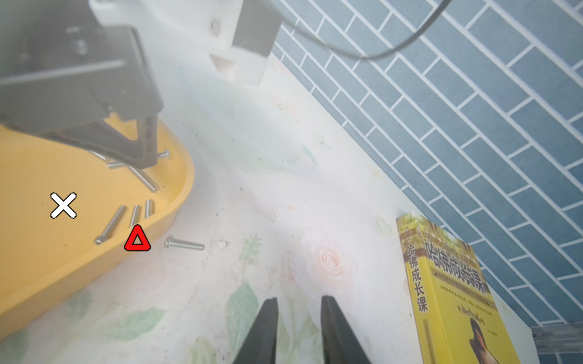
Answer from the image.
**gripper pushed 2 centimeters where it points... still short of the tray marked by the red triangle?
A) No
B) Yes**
B) Yes

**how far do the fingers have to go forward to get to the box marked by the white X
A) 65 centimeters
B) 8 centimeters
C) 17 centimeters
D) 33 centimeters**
B) 8 centimeters

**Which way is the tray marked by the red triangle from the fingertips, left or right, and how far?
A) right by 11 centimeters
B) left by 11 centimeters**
B) left by 11 centimeters

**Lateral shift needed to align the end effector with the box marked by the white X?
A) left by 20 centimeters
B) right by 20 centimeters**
A) left by 20 centimeters

